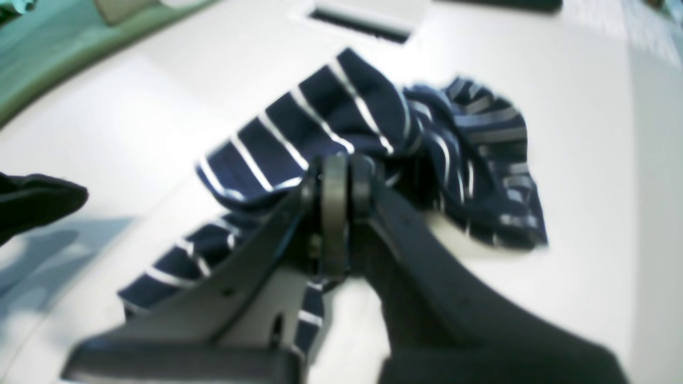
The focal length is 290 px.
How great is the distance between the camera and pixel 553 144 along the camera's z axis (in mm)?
322

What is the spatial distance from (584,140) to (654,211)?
9.6 cm

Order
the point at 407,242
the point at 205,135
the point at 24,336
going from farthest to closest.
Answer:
the point at 205,135
the point at 24,336
the point at 407,242

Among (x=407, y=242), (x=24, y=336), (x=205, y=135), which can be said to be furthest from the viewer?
(x=205, y=135)

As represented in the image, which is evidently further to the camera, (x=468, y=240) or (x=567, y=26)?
(x=567, y=26)

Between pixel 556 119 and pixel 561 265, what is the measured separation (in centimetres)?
18.6

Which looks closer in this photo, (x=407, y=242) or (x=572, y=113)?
(x=407, y=242)

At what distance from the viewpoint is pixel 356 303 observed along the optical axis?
0.774 ft

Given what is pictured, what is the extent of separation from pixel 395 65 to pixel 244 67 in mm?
202

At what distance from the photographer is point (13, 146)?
1.037ft

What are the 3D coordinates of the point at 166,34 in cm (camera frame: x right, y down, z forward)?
(-25.8, -23.2, 42.6)

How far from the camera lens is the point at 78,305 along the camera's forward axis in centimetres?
23.3

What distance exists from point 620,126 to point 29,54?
2.468ft

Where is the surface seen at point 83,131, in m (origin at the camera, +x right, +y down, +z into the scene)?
(-0.293, -0.069, 0.328)

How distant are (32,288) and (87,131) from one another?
176 mm

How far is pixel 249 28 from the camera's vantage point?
1.431 feet

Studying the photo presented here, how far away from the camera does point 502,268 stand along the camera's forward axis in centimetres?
25.1

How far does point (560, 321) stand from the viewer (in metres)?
0.23

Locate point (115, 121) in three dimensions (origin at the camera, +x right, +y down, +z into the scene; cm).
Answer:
(-26.2, -8.2, 33.6)

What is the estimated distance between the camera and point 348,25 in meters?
0.44

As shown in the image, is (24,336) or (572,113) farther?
(572,113)

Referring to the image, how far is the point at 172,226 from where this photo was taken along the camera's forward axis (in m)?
0.27

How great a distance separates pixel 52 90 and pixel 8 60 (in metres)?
0.09
